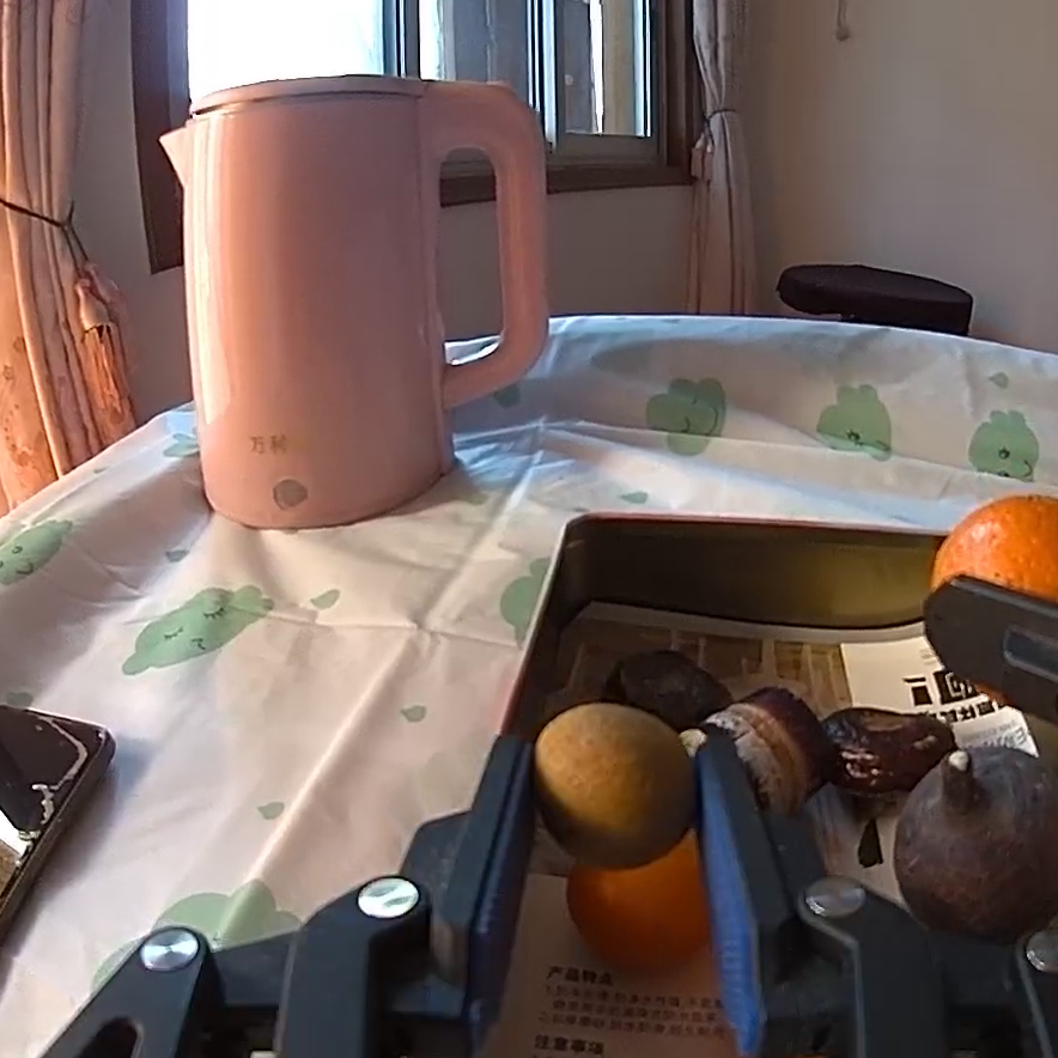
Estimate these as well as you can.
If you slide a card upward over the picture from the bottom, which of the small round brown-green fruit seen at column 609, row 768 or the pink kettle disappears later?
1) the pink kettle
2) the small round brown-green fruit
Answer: 1
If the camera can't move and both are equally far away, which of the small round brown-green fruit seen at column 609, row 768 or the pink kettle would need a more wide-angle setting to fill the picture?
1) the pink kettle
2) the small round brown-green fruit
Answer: 1
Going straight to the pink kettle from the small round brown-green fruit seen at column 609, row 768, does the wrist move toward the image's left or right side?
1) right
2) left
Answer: 2
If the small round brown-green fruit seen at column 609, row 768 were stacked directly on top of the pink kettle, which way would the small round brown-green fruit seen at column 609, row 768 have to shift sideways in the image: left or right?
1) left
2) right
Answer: 1
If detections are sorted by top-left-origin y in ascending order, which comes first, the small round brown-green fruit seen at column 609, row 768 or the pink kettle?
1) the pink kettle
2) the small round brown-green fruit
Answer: 1
